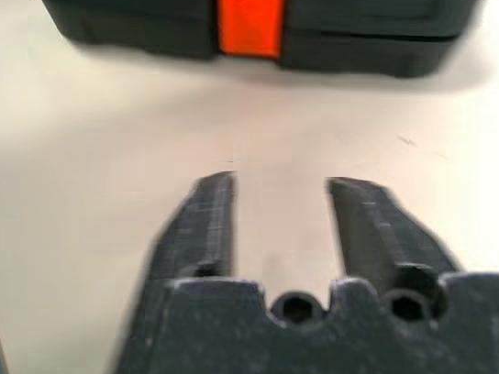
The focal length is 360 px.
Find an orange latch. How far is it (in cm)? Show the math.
Pixel: (249, 7)
Edge pixels: (218, 13), (282, 17)
Size in the image = sqrt((282 - 218)^2 + (17 - 13)^2) = 64 px
True size: about 3.2 cm
Distance from the camera = focal length * true size / size in the image = 360 * 3.2 / 64 = 18.0 cm
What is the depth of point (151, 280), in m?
0.07
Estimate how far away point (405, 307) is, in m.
0.06
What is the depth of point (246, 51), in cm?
19.8
